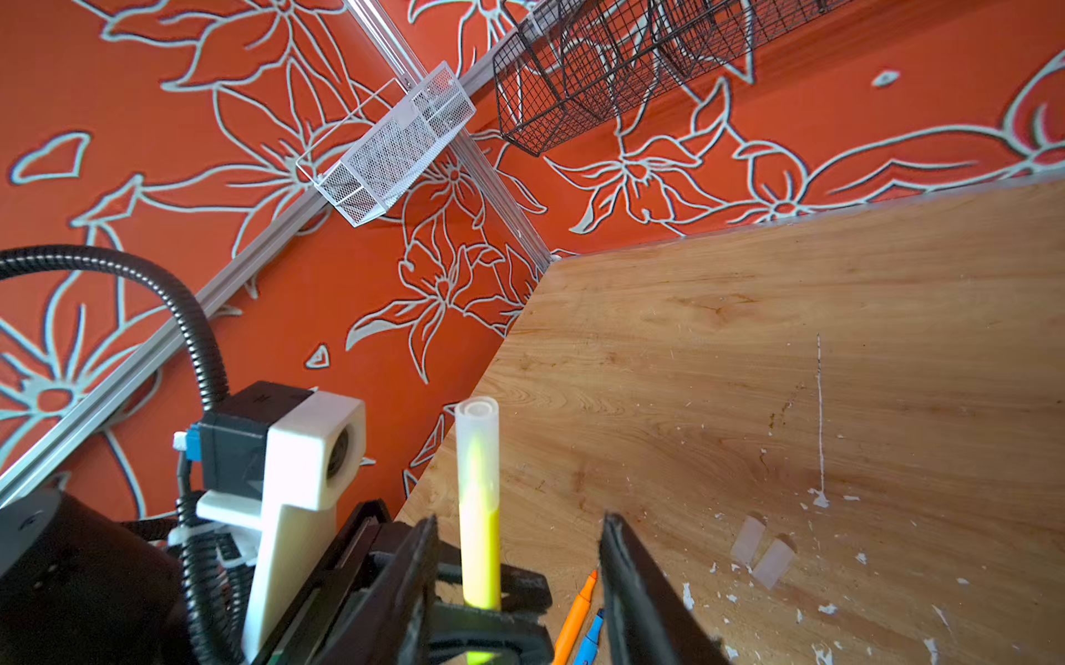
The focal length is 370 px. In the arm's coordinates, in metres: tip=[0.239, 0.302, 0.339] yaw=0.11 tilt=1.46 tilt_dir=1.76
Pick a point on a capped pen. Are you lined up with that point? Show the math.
Capped pen: pixel (481, 547)
Spot straight below the gripper: below the picture
Gap right in the picture ≈ -0.040 m
Gap up in the picture ≈ 0.022 m
Picture right, in the arm's axes = (cos(yaw), sin(yaw)) = (cos(0.11), sin(0.11)) = (0.994, 0.110)
Picture up, in the arm's axes = (-sin(yaw), cos(yaw)) = (-0.110, 0.994)
Move = gap right · picture right + gap up · picture up = -0.040 · (0.994, 0.110) + 0.022 · (-0.110, 0.994) = (-0.042, 0.017) m
Goal = tip + move = (0.239, 0.302) + (-0.042, 0.017) = (0.197, 0.319) m
Distance to move = √((-0.042)² + 0.017²) = 0.045 m
Lined up (within 0.02 m)? 0.045 ≥ 0.02, so no
